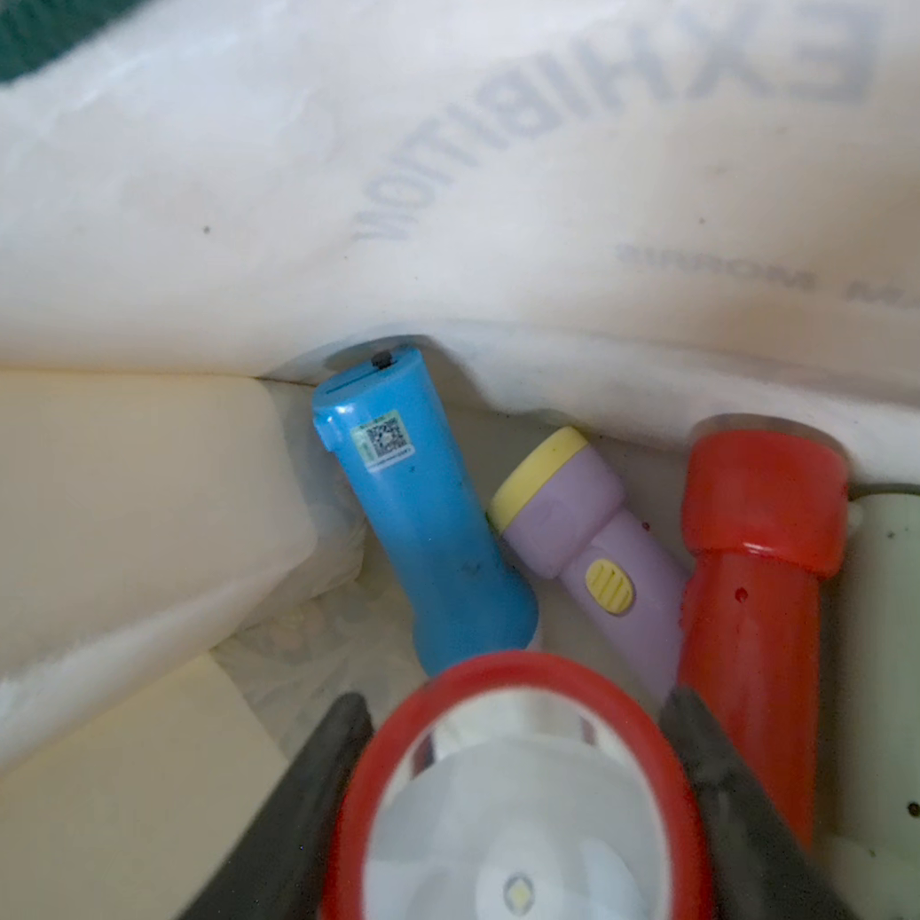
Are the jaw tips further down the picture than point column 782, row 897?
No
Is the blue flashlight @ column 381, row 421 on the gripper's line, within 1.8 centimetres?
No
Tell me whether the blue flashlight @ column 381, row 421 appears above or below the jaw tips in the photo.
Above
